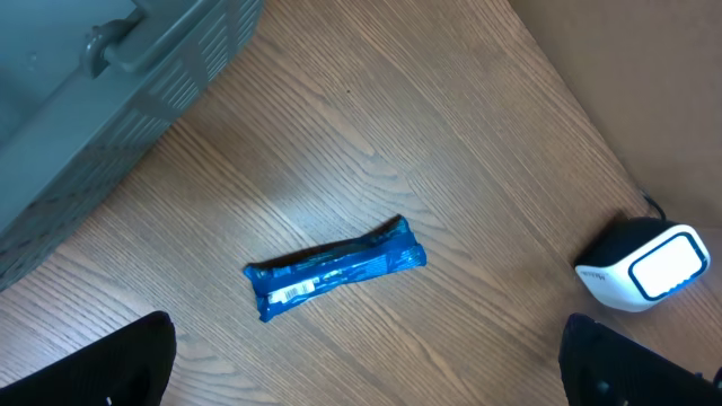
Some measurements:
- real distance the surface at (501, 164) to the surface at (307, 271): 11.0 inches
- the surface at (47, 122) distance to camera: 6.1 inches
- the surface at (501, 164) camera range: 18.5 inches
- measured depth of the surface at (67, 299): 13.9 inches
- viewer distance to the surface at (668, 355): 23.4 inches
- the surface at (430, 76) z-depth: 17.0 inches
